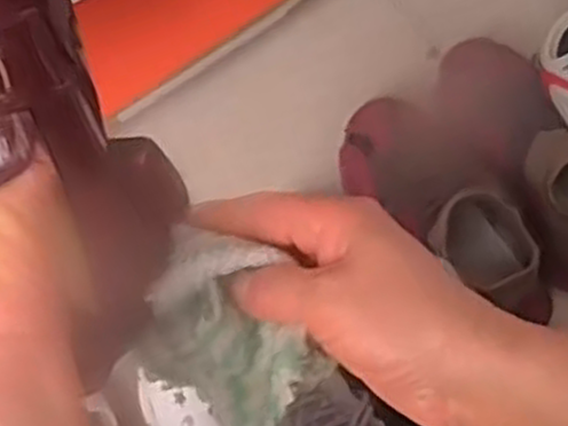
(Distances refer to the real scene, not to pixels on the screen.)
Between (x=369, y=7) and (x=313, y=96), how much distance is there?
0.107 meters

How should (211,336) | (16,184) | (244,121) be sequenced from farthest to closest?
(244,121) → (211,336) → (16,184)

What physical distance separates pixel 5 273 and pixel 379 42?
661 mm

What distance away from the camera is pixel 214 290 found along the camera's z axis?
343 mm

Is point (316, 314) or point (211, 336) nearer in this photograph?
point (316, 314)

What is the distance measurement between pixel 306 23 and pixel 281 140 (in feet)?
0.389

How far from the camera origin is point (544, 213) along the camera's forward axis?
0.742 metres

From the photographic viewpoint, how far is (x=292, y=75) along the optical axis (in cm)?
87.5

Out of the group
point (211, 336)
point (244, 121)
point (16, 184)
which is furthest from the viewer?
point (244, 121)

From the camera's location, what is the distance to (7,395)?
26.4cm

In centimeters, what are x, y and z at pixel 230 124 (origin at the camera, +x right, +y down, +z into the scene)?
(-5.2, -8.8, 87.6)

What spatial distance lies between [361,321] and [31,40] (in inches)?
5.45

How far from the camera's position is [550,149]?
74.7 centimetres

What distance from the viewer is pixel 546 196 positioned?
2.417ft

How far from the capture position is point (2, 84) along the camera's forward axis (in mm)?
274

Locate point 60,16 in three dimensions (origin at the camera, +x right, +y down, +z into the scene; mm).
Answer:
(-74, -65, 300)

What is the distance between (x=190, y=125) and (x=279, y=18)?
0.443 feet

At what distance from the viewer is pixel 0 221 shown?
27.3cm

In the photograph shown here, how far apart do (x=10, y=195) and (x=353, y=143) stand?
1.791ft

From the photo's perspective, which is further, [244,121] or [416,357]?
[244,121]

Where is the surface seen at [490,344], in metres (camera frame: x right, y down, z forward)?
(0.068, 0.043, 0.282)

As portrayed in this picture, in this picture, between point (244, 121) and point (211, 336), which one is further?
point (244, 121)

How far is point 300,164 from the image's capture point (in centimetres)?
88.6
